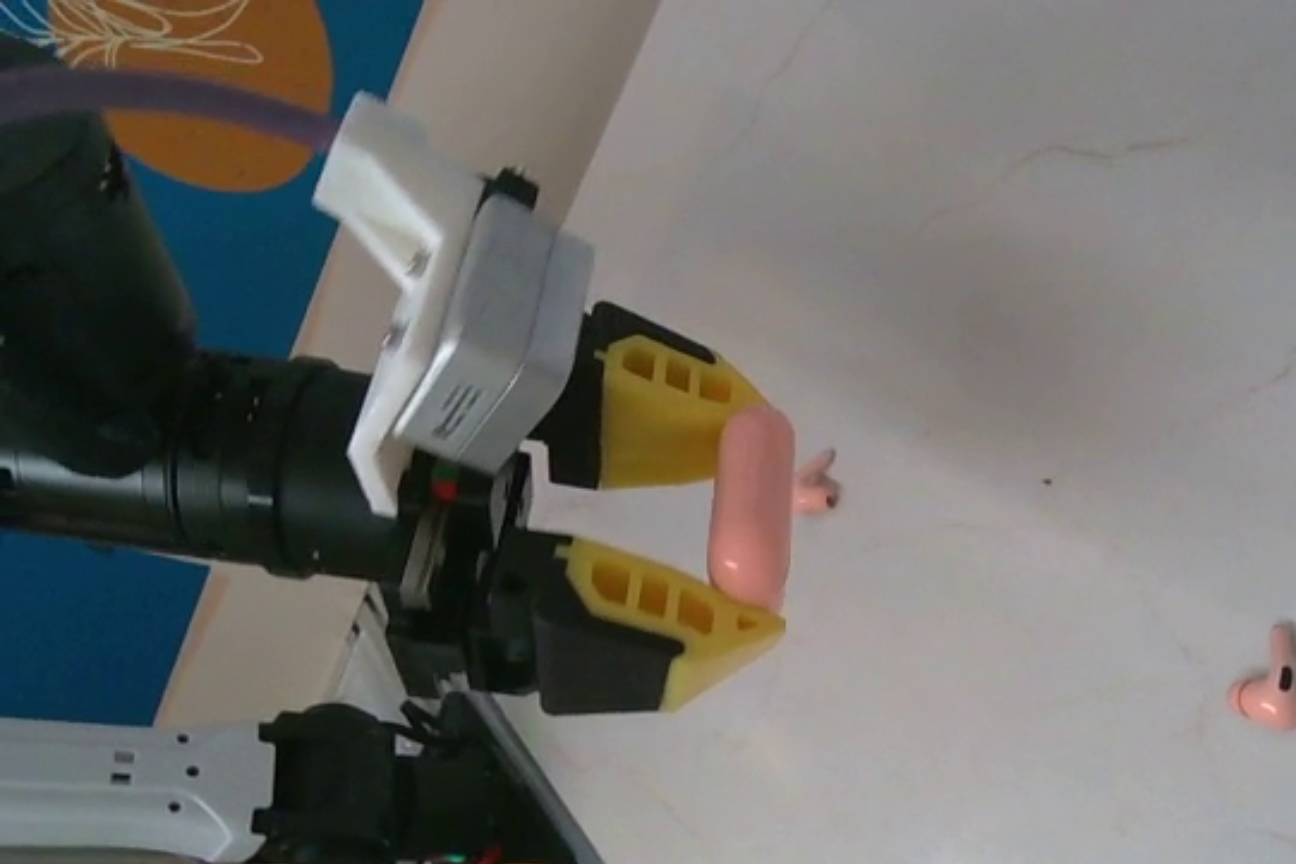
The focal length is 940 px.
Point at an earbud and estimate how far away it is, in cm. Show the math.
Position in the image: (1270, 700)
Edges: (1231, 687), (1295, 675)
Size in the image = √((1295 − 1231)² + (687 − 675)²) = 65 px
True size ≈ 2.0 cm
Depth = focal length × true size / size in the image = 940 × 2.0 / 65 = 28.9 cm
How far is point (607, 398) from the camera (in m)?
0.263
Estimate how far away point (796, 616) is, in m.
0.447
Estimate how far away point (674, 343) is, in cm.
27.4
